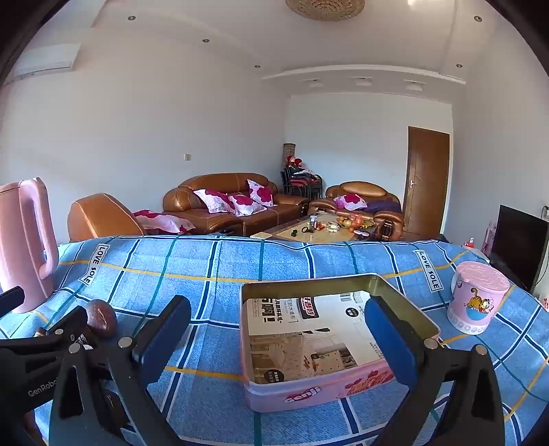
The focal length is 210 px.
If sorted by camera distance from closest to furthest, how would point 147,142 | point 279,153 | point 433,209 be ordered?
point 147,142
point 433,209
point 279,153

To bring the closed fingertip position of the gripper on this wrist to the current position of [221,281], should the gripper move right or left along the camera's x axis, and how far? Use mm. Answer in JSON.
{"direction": "left", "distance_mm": 82}

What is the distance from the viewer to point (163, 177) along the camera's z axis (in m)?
2.189

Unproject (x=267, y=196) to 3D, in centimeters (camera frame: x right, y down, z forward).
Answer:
(-13.3, -60.1, 311.3)

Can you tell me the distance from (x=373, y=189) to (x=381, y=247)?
350.9 centimetres

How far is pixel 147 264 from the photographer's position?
30.1cm

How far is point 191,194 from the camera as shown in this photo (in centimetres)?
223.6

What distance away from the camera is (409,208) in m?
3.491

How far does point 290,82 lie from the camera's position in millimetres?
3366

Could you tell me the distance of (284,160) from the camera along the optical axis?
14.172ft

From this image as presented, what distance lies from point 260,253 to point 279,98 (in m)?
4.578

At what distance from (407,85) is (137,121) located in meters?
4.164

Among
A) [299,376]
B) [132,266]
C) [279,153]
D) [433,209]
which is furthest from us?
[279,153]

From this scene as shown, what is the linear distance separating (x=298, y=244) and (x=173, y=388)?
30.7 cm

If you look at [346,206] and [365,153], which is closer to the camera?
[346,206]

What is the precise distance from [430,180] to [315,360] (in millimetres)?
4313

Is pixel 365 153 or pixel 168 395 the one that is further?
pixel 365 153

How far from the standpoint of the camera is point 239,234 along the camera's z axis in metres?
2.098

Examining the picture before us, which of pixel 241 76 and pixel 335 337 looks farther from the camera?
pixel 241 76

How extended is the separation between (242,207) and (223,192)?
1.443ft

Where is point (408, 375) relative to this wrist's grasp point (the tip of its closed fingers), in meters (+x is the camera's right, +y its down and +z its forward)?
(0.046, 0.014, -0.077)

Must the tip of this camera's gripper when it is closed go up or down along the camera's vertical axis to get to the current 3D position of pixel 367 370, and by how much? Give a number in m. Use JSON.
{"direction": "down", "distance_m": 0.071}

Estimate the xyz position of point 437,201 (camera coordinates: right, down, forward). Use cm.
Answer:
(310.3, -66.6, 317.3)

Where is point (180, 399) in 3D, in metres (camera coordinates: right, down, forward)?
(-0.083, 0.142, 0.128)

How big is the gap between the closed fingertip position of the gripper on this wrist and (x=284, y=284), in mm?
140

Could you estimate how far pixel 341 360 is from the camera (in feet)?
0.614

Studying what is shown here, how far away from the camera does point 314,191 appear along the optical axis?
12.804 feet
